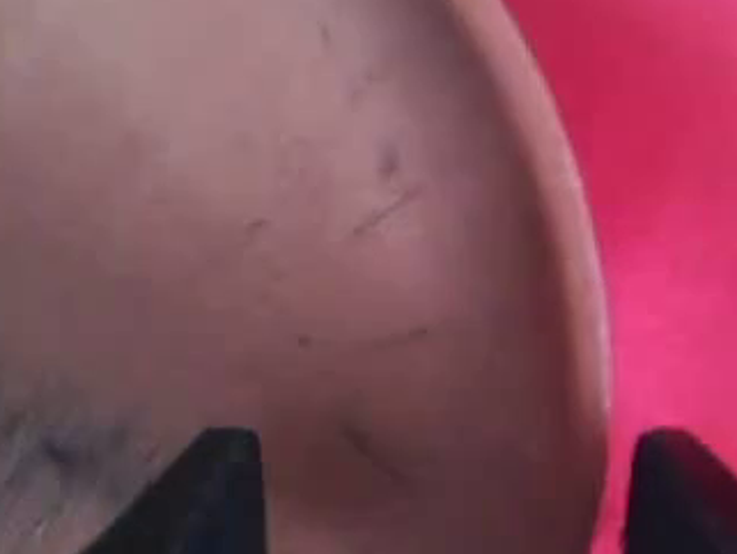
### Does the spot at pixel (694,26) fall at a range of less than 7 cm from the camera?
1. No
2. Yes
1

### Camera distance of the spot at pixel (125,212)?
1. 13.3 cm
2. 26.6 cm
1

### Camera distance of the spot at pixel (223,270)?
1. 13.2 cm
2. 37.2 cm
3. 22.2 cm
1

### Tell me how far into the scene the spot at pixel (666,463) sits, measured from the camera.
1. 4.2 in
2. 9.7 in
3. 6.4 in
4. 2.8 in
1

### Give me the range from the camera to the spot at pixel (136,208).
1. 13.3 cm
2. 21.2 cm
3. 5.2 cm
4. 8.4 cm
1

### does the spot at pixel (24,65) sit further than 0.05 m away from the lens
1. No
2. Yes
2

